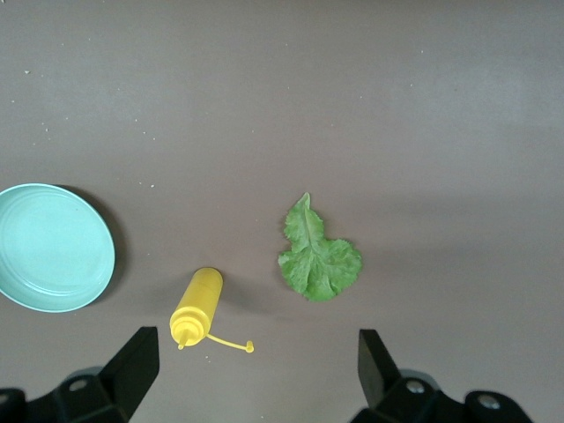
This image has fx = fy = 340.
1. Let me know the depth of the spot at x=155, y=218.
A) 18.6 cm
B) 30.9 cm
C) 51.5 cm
C) 51.5 cm
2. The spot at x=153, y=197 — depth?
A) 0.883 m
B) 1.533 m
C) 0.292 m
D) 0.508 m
D) 0.508 m
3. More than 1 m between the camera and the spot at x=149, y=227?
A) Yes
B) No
B) No
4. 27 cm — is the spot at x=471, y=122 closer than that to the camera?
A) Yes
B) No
B) No
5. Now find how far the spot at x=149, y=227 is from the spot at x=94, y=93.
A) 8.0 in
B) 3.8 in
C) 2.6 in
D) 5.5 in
A) 8.0 in
